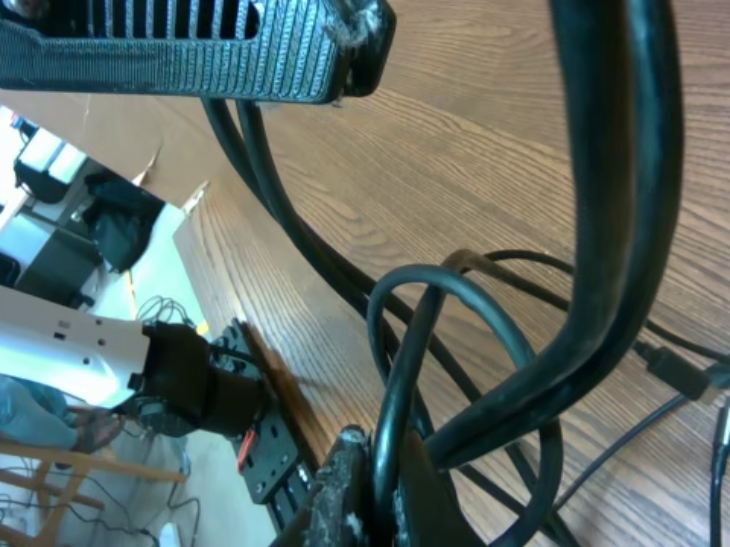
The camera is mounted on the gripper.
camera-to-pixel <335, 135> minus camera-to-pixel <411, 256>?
21.8 cm
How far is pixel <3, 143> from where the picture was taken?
305.4 cm
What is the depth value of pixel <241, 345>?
60.0 cm
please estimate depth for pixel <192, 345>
46.0 cm
